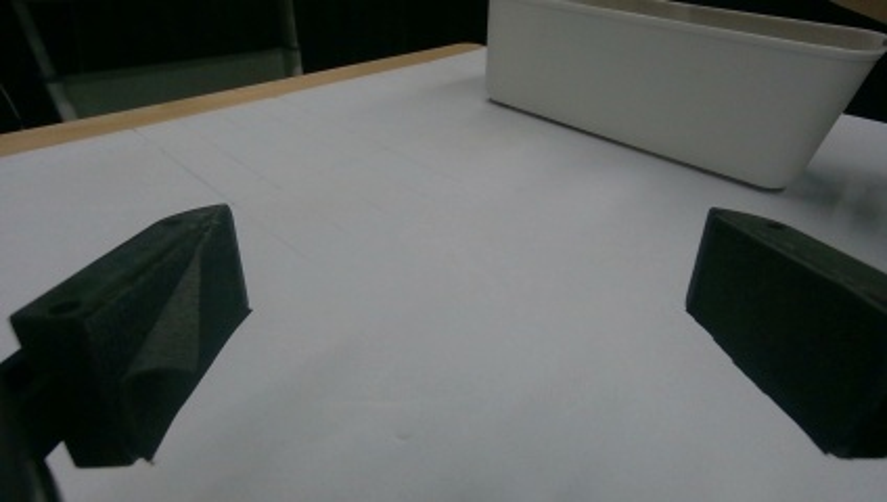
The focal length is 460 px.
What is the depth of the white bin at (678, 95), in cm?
32.9
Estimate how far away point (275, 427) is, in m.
0.156
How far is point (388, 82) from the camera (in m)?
0.481
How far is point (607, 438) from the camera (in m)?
0.161
